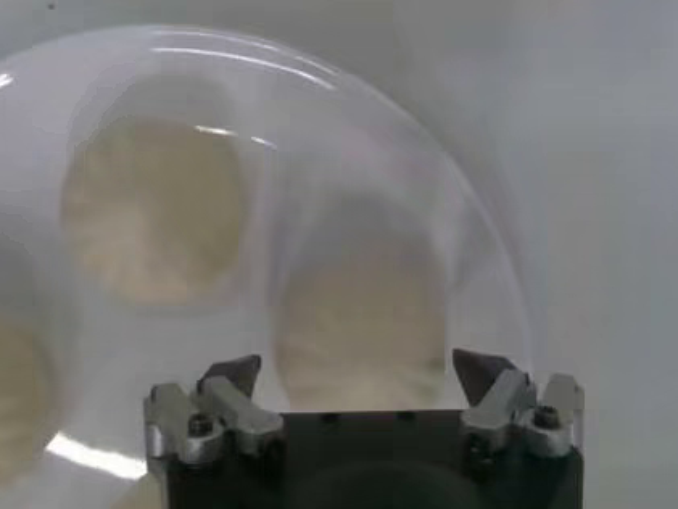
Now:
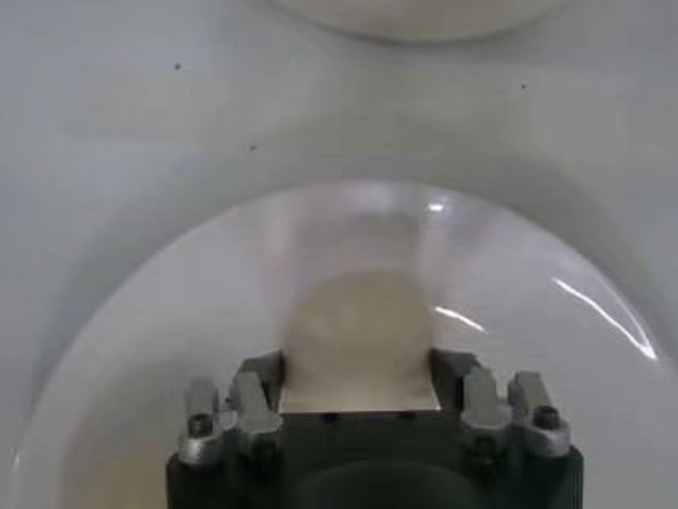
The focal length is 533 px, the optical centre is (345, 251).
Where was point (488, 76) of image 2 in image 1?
out of view
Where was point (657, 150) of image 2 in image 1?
out of view
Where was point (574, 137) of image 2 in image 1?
out of view
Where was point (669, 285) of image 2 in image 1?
[499, 135]
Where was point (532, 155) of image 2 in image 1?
[356, 6]
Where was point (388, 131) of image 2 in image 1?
out of view
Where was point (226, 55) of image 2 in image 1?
out of view
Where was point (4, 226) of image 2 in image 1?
out of view
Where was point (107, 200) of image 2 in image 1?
out of view
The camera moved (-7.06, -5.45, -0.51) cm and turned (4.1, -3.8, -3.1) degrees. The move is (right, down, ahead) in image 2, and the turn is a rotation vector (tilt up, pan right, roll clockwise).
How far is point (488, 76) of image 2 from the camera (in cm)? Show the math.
In image 1: out of view, so can't triangulate
Estimated depth ≈ 29.3 cm
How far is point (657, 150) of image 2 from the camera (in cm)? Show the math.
In image 1: out of view, so can't triangulate
Estimated depth ≈ 29.3 cm
